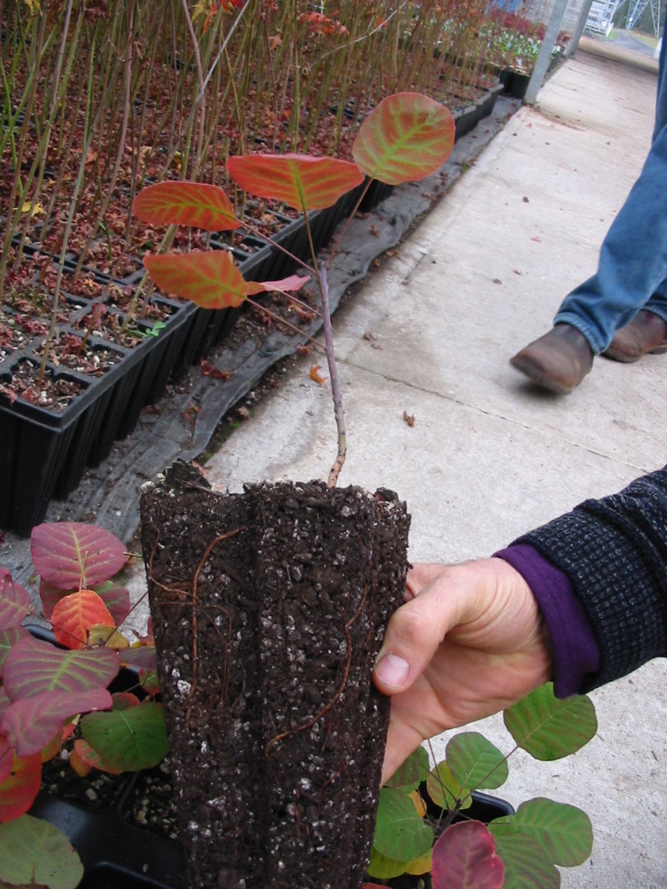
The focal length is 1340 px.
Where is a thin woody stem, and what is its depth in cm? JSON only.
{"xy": [333, 378], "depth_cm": 85.6}
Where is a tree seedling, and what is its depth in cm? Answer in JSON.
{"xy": [306, 191], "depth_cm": 79.6}
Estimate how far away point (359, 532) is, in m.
0.811
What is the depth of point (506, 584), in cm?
94.1
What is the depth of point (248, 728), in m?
0.817
